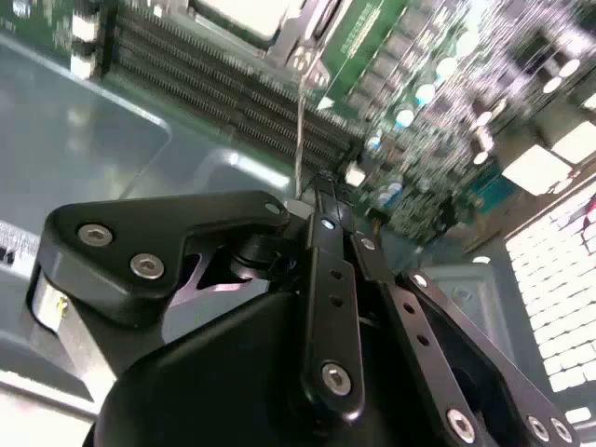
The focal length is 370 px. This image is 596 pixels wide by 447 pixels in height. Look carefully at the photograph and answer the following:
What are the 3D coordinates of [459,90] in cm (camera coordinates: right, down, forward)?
(8.1, -6.5, 18.3)

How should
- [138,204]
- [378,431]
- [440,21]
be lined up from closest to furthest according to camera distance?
[378,431] → [138,204] → [440,21]

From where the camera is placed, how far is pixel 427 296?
0.356ft

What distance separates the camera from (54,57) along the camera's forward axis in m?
0.193

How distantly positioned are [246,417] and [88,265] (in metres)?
0.038

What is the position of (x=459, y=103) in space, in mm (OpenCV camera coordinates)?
(83, -60, 187)

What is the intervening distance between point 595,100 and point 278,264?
0.573ft

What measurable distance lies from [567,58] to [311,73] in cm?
11.8

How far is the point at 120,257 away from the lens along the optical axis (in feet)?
0.229

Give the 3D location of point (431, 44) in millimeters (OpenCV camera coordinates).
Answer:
(62, -82, 169)

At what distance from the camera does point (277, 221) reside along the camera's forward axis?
0.353 feet

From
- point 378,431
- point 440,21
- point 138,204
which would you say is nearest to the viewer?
point 378,431

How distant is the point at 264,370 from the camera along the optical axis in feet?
0.217

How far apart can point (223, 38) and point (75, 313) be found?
147 millimetres

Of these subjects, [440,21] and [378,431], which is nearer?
[378,431]

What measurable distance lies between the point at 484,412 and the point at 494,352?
16mm

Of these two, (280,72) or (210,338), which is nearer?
(210,338)

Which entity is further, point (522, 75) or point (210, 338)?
point (522, 75)

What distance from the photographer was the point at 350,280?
91 mm

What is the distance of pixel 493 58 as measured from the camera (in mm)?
172

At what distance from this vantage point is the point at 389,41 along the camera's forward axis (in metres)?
0.170

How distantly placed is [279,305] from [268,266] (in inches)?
1.11

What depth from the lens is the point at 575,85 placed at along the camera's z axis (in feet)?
0.573
